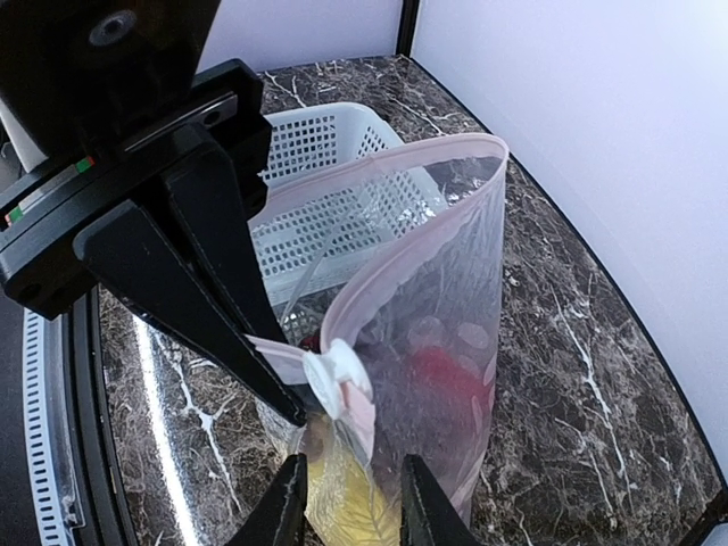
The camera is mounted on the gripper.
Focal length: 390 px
Input: I'm trying to figure out if pixel (403, 40) or pixel (504, 284) is closer to the camera. Which?
Output: Pixel (504, 284)
Input: Measure how far pixel (67, 482) and pixel (504, 284) are from each other.
Output: 58.8 cm
Input: Measure pixel (271, 72) to pixel (403, 40), straight line.
Output: 35.7 cm
Input: Would you say pixel (229, 315) is behind pixel (271, 72), depth-wise, from the camera's view? Write 1 for yes and 0 for no.
Output: 0
